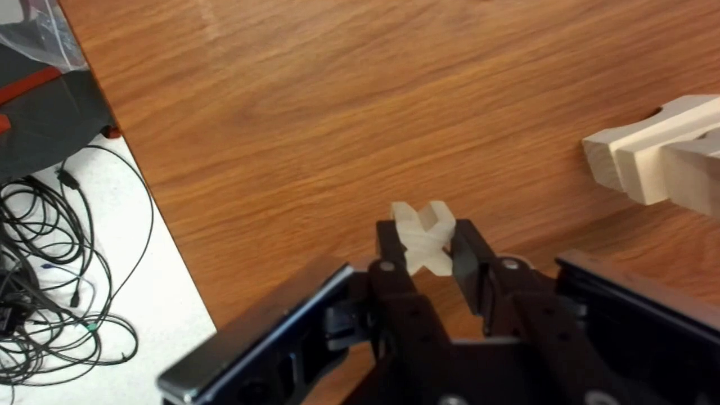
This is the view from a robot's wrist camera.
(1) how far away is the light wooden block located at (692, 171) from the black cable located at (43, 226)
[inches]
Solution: About 50.9 inches
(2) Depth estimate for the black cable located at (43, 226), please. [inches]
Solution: About 41.4 inches
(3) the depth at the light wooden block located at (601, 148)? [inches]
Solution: About 8.7 inches
